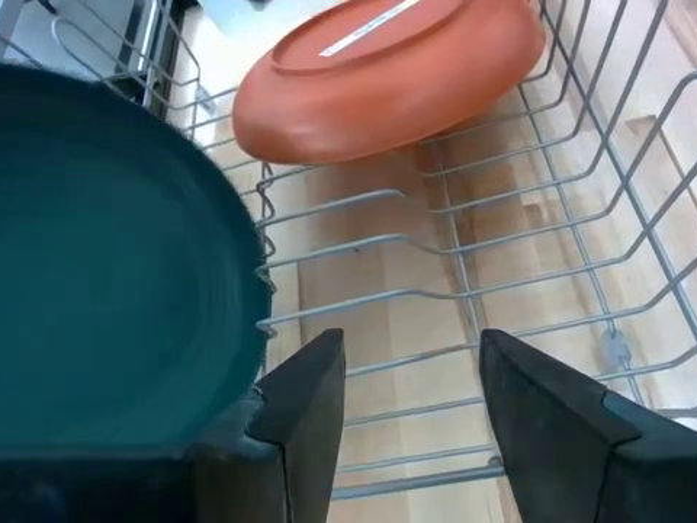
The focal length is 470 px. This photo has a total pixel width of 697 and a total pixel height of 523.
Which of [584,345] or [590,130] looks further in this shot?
[590,130]

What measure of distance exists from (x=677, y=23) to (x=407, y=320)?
0.249 metres

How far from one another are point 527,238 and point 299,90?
0.471 feet

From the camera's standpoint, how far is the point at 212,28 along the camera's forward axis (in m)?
0.425

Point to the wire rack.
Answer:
[600, 276]

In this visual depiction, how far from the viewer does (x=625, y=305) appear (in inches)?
8.79

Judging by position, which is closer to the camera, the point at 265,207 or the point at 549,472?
the point at 549,472

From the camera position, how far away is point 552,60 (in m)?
0.298

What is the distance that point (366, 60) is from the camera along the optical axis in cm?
23.1

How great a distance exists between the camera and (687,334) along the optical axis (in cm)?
20.9

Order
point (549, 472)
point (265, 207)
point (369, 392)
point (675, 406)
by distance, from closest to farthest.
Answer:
point (549, 472), point (675, 406), point (369, 392), point (265, 207)

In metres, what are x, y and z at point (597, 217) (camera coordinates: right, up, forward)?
(0.134, 0.024, 0.246)

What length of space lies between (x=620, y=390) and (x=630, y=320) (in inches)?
1.36

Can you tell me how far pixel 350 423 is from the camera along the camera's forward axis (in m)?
0.242

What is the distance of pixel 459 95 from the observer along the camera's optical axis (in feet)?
0.715

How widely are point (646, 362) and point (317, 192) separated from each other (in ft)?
0.692

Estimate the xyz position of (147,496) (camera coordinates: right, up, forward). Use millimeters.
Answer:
(-15, -18, 36)

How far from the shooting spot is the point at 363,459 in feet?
0.763

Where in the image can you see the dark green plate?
(63, 269)
